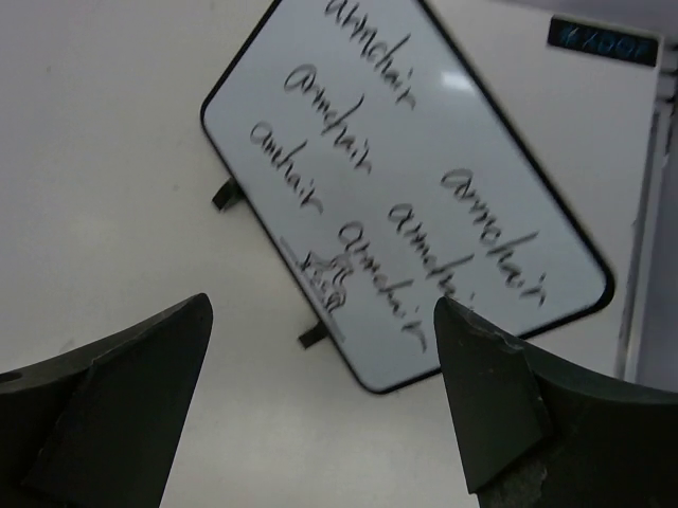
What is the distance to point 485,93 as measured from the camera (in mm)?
245

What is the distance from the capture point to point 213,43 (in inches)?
16.15

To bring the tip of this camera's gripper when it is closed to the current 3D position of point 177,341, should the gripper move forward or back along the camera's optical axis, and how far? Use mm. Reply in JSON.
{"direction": "back", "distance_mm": 27}

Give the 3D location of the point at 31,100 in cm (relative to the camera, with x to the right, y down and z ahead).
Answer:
(-30.4, -15.9, 40.5)

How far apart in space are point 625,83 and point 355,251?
1.073 feet

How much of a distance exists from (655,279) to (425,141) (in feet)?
0.952

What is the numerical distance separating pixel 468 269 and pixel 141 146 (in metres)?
0.326

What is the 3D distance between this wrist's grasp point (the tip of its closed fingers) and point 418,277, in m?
0.163

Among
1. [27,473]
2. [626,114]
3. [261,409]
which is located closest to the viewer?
[27,473]

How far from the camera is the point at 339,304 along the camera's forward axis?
0.344m

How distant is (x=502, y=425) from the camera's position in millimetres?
92

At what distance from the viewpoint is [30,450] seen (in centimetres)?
6.4

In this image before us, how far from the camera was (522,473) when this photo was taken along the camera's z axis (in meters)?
0.082

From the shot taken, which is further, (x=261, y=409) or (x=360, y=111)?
(x=261, y=409)

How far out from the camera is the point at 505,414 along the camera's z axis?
0.298 feet

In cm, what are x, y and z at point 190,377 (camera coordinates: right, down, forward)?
(-4.8, 3.8, 13.3)

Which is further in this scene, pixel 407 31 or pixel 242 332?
pixel 242 332

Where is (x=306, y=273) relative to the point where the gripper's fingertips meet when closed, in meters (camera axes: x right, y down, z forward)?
(-0.022, -0.005, 0.206)

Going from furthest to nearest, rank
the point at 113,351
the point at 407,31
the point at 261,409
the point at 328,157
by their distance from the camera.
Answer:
the point at 261,409 → the point at 328,157 → the point at 407,31 → the point at 113,351

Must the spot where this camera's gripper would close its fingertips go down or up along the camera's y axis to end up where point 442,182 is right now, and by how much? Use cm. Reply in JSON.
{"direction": "up", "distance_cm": 6.8}

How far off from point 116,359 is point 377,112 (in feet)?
0.795

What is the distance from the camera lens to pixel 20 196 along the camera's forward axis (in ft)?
1.298

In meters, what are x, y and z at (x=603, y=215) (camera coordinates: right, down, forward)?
(0.251, -0.043, 0.390)

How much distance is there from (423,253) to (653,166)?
0.924ft

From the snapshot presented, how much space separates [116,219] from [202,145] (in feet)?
0.357

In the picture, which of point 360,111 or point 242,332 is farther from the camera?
point 242,332

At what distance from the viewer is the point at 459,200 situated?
26.9 cm
